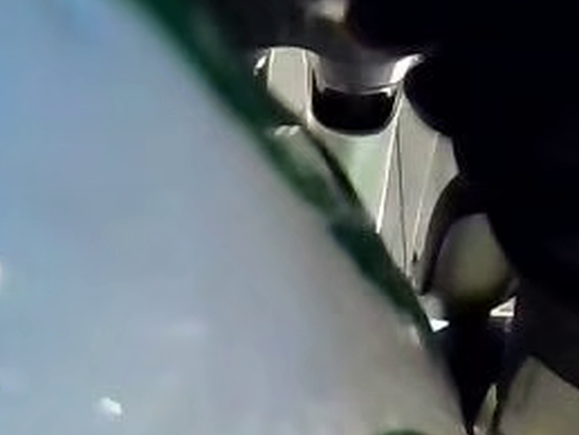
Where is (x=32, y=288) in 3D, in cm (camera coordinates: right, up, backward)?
(-2.1, -0.6, -5.5)

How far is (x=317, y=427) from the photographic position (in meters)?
0.078

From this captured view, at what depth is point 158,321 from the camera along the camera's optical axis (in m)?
0.063

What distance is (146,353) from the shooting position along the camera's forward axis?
6.2 cm

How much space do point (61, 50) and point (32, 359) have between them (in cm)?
2.5

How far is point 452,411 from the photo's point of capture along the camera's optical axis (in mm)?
104

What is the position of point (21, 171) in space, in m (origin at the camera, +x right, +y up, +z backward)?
(-0.021, 0.003, -0.055)

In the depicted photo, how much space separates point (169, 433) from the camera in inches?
2.50

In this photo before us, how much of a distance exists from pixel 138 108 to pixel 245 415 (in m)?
0.033

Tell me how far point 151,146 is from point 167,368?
2.1 centimetres

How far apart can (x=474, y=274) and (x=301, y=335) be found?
0.059 m

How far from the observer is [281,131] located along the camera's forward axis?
0.079 meters

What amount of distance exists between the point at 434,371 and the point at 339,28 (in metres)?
0.050

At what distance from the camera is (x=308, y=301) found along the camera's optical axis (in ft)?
0.248

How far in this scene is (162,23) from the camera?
63mm

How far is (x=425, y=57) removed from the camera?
0.071 meters

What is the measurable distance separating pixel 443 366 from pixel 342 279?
39 millimetres

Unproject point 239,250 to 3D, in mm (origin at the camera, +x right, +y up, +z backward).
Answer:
(-5, -4, -68)
